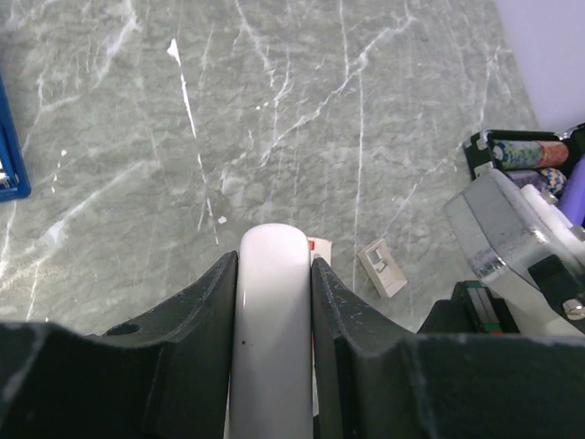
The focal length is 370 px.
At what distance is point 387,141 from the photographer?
43.2 centimetres

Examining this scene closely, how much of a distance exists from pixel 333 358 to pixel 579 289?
76 millimetres

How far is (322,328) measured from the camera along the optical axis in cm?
10.0

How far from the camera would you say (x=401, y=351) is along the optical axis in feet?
0.13

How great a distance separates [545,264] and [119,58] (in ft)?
1.09

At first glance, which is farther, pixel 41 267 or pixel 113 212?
pixel 113 212

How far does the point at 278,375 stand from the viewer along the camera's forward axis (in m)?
0.12

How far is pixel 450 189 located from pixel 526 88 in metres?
0.33

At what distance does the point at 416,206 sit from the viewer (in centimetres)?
42.9

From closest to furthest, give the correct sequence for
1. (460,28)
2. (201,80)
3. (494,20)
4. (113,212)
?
(113,212), (201,80), (460,28), (494,20)

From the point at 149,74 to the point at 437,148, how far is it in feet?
1.15

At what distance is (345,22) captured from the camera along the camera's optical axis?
1.480ft

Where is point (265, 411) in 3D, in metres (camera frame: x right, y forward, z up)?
(-0.009, 0.121, -0.064)

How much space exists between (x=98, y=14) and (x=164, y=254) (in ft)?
0.69

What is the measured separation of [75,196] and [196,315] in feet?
0.75

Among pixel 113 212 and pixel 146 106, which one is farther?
pixel 146 106

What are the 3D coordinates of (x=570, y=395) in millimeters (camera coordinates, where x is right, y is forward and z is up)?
(23, 31, -15)

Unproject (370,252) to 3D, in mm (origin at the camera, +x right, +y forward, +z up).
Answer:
(79, 373, -33)

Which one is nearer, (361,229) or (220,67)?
(220,67)

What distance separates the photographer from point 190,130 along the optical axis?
319 mm

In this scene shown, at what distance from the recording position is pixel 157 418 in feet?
0.20

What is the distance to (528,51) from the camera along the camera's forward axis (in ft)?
2.14

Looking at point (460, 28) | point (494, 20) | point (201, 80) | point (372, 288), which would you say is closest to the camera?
point (201, 80)
